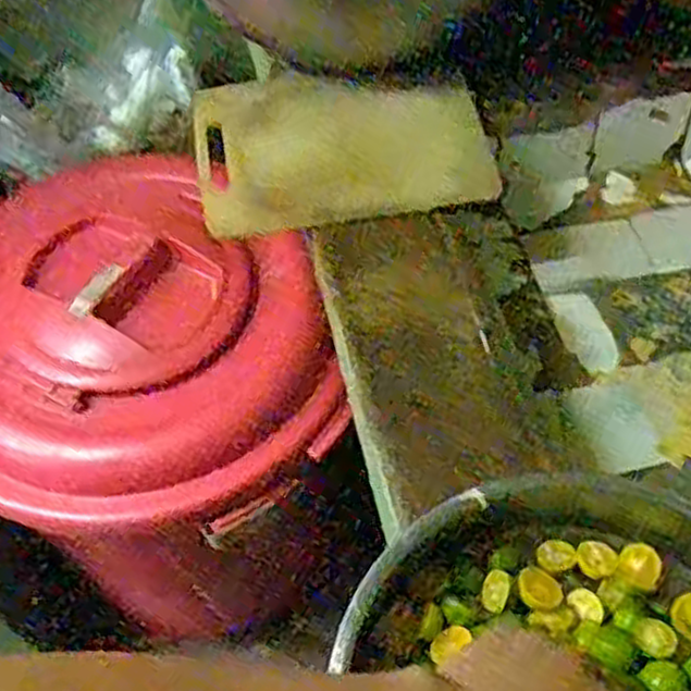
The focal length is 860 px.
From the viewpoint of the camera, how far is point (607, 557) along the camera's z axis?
60.3 centimetres

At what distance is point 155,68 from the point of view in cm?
119.6

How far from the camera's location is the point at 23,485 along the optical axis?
0.922 m

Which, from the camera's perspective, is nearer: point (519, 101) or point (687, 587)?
point (687, 587)

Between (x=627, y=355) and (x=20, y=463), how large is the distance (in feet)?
2.140

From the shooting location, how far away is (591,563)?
600mm

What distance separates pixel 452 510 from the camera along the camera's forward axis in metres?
0.580

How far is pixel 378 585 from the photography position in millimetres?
550

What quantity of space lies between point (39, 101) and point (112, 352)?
393 millimetres

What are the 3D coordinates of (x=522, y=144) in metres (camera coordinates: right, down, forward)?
(0.196, -0.221, 0.973)

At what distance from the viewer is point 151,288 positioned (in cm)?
97.9

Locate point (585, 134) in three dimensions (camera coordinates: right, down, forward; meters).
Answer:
(0.270, -0.236, 0.989)

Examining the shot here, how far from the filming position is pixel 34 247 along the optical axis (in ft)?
3.417

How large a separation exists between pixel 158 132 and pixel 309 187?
435 mm

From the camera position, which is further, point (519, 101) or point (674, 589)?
point (519, 101)

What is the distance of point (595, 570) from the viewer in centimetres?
59.6

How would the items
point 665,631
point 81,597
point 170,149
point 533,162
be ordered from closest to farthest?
point 665,631 < point 81,597 < point 533,162 < point 170,149

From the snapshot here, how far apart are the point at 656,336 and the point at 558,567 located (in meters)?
0.371

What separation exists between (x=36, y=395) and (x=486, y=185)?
0.559 metres

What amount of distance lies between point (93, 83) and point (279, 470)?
1.899ft

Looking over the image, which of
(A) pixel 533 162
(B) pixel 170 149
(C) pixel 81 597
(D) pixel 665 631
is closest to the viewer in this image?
(D) pixel 665 631

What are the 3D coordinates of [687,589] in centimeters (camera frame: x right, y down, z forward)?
(23.3, 16.6, 57.6)

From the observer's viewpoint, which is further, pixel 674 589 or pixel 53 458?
pixel 53 458
